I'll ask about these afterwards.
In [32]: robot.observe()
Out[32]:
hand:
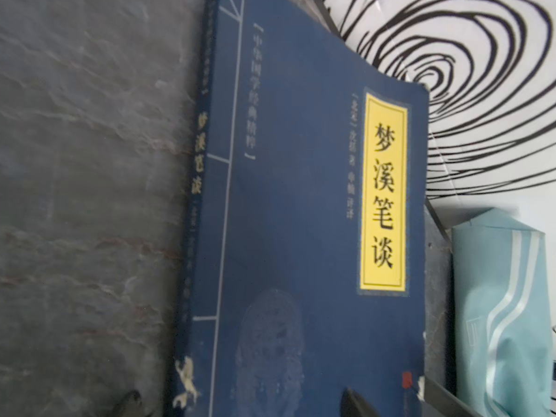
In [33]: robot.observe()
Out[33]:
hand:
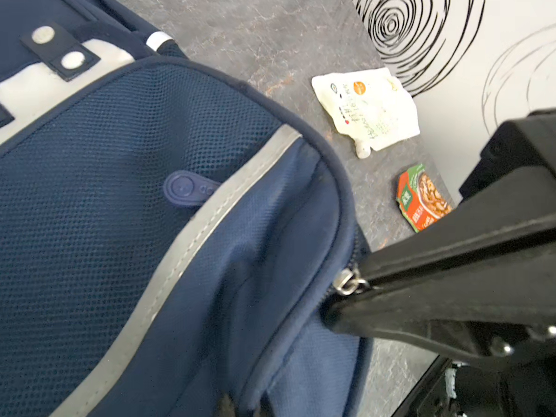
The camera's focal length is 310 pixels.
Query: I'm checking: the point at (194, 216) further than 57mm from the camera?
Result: yep
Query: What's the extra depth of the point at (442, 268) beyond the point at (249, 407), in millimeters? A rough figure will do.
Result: 31
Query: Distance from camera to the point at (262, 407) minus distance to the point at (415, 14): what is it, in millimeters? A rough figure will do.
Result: -591
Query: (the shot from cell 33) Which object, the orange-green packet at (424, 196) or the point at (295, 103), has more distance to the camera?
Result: orange-green packet at (424, 196)
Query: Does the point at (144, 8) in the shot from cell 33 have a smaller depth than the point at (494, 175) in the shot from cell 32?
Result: nope
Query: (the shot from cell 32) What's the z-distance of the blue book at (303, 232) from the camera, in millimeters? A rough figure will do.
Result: 130
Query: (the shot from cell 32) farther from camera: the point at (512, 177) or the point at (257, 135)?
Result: point at (512, 177)
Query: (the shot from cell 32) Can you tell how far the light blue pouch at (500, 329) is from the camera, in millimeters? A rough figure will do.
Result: 325
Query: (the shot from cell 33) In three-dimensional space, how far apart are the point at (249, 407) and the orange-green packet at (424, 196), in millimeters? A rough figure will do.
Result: 563
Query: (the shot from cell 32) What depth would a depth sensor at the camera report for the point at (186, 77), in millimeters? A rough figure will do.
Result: 110
